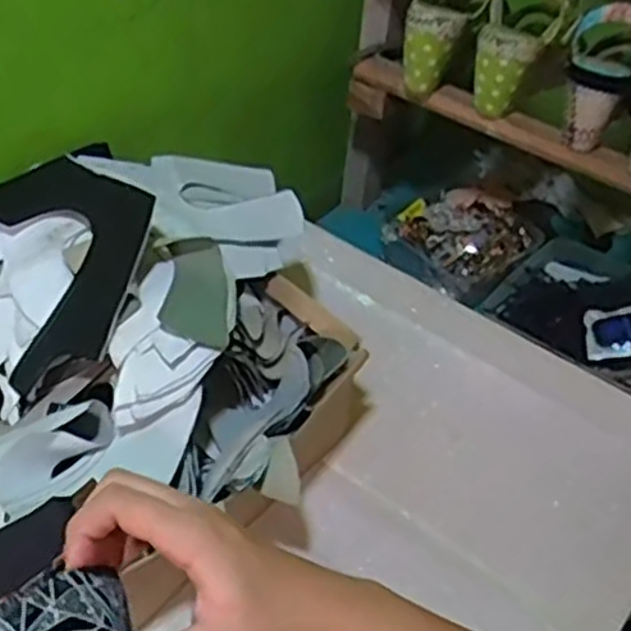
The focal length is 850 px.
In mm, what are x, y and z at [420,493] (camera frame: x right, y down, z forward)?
(90, 153, 731)

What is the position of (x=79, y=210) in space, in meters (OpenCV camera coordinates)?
(-0.194, -0.086, 0.697)

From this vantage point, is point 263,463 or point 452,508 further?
point 452,508

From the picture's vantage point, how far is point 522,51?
34.77 inches

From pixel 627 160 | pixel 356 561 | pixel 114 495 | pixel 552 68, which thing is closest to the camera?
pixel 114 495

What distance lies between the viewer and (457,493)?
733mm

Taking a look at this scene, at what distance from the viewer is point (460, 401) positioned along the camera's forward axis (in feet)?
2.59

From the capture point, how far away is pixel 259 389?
2.436ft

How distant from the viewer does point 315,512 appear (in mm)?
706

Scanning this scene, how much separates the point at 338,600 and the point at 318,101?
85.3 centimetres

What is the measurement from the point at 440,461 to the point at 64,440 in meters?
0.33

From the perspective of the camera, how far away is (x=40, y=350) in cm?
65.6

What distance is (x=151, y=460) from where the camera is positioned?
619mm

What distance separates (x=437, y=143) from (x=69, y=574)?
1.20 metres

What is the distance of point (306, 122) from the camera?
3.649ft

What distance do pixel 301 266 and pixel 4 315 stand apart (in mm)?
331

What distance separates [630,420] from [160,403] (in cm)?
42.8

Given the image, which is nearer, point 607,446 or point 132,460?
point 132,460

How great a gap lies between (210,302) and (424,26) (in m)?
0.43

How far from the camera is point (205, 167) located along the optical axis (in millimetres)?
827

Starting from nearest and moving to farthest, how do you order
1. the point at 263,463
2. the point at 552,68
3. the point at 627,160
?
the point at 263,463 < the point at 627,160 < the point at 552,68

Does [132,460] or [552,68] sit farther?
[552,68]

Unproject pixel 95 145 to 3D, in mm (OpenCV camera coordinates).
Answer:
(-216, -166, 836)
